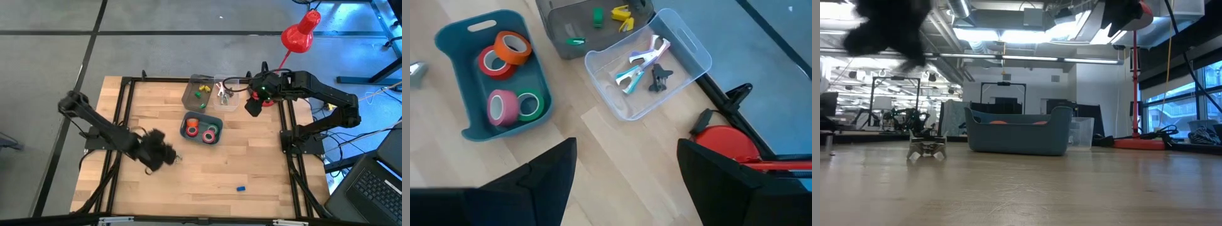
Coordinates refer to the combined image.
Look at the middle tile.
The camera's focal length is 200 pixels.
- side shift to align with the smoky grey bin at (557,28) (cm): 12.2 to the left
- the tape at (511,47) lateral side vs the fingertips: left
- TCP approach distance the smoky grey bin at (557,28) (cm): 36.9
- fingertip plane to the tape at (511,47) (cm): 30.3
